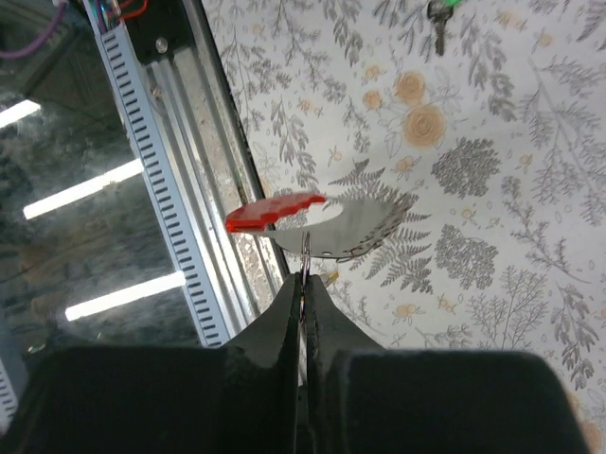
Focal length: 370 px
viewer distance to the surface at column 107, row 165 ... 45.5 centimetres
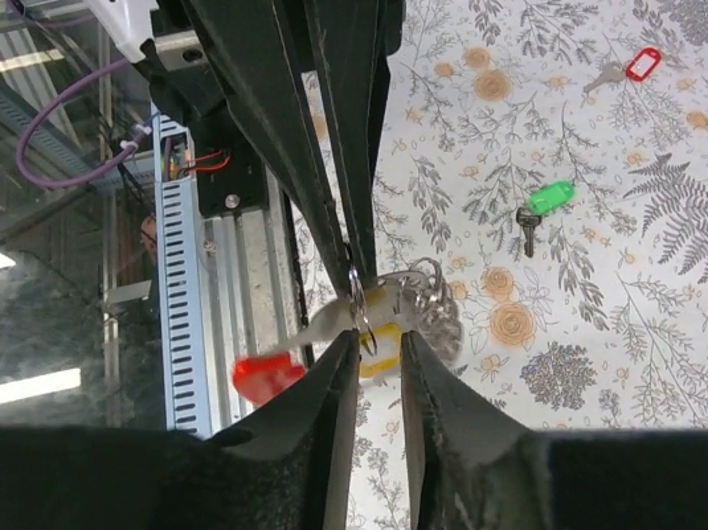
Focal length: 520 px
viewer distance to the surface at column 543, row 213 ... 48.7 centimetres
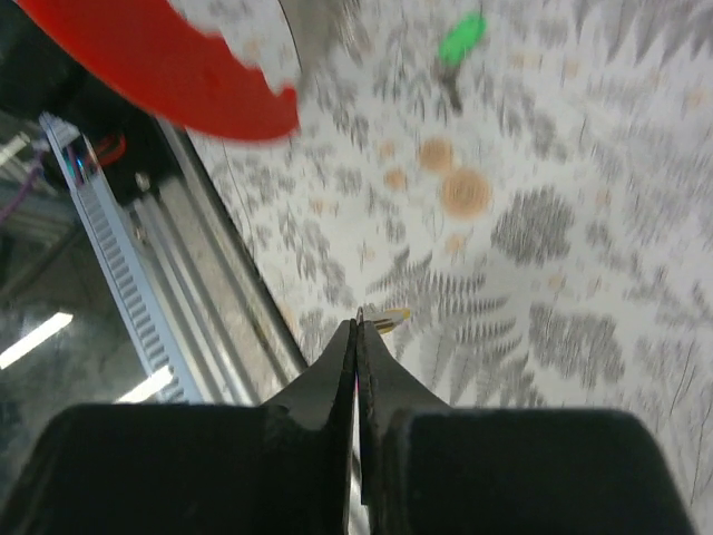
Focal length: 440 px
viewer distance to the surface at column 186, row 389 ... 38.1 centimetres
